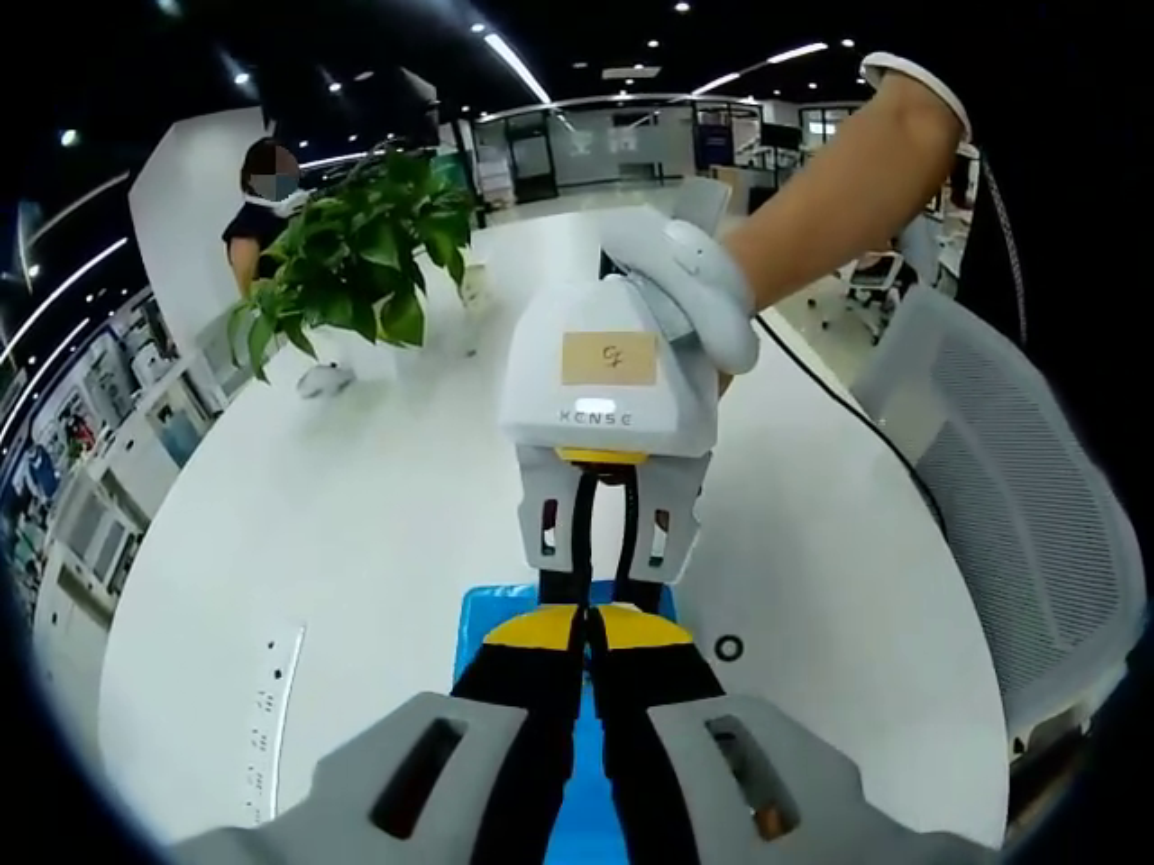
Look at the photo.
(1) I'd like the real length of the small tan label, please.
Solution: 2.4 cm
